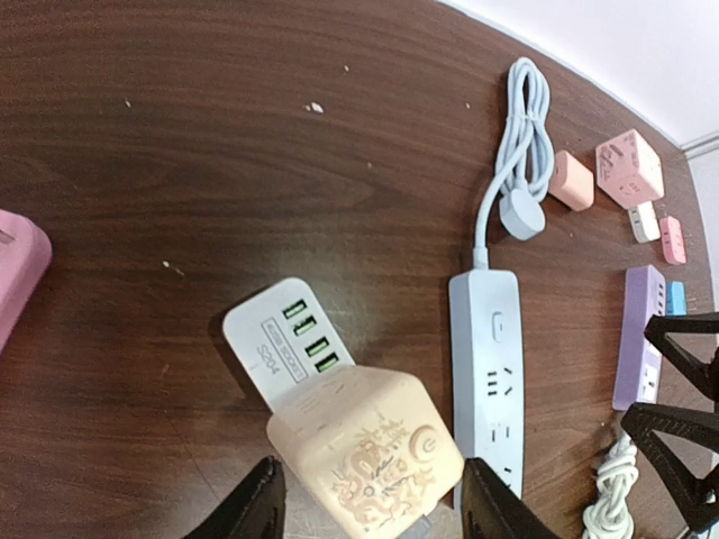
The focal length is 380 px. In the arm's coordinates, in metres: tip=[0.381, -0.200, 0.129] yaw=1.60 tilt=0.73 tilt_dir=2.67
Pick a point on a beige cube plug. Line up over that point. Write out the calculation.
Beige cube plug: at (363, 437)
Where the gripper would land: (341, 453)
Offset right in the picture ≈ 0.008 m
Offset up in the picture ≈ 0.005 m
Picture right, in the arm's axes = (cos(yaw), sin(yaw)) = (cos(1.60), sin(1.60)) = (-0.029, 1.000)
Picture up, in the arm's axes = (-sin(yaw), cos(yaw)) = (-1.000, -0.029)
Move = offset right · picture right + offset up · picture up = 0.008 · (-0.029, 1.000) + 0.005 · (-1.000, -0.029) = (-0.005, 0.008) m
New position = tip + move = (0.381, -0.200) + (-0.005, 0.008) = (0.376, -0.192) m
Length of the move = √((-0.005)² + 0.008²) = 0.009 m
Lined up to begin with (within 0.02 m)? 0.009 < 0.02, so yes
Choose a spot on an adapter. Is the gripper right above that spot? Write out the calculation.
Adapter: at (485, 319)
Where the gripper would land: (341, 453)
Offset right in the picture ≈ 0.118 m
Offset up in the picture ≈ 0.056 m
Picture right, in the arm's axes = (cos(yaw), sin(yaw)) = (cos(1.60), sin(1.60)) = (-0.029, 1.000)
Picture up, in the arm's axes = (-sin(yaw), cos(yaw)) = (-1.000, -0.029)
Move = offset right · picture right + offset up · picture up = 0.118 · (-0.029, 1.000) + 0.056 · (-1.000, -0.029) = (-0.059, 0.116) m
New position = tip + move = (0.381, -0.200) + (-0.059, 0.116) = (0.322, -0.084) m
Length of the move = √((-0.059)² + 0.116²) = 0.130 m
Lined up (within 0.02 m)? 0.130 ≥ 0.02, so no
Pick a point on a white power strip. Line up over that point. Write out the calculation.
White power strip: at (283, 337)
Where the gripper would land: (341, 453)
Offset right in the picture ≈ -0.009 m
Offset up in the picture ≈ 0.041 m
Picture right, in the arm's axes = (cos(yaw), sin(yaw)) = (cos(1.60), sin(1.60)) = (-0.029, 1.000)
Picture up, in the arm's axes = (-sin(yaw), cos(yaw)) = (-1.000, -0.029)
Move = offset right · picture right + offset up · picture up = -0.009 · (-0.029, 1.000) + 0.041 · (-1.000, -0.029) = (-0.041, -0.010) m
New position = tip + move = (0.381, -0.200) + (-0.041, -0.010) = (0.340, -0.210) m
Length of the move = √((-0.041)² + (-0.010)²) = 0.042 m
Lined up to begin with (within 0.02 m)? 0.042 ≥ 0.02, so no
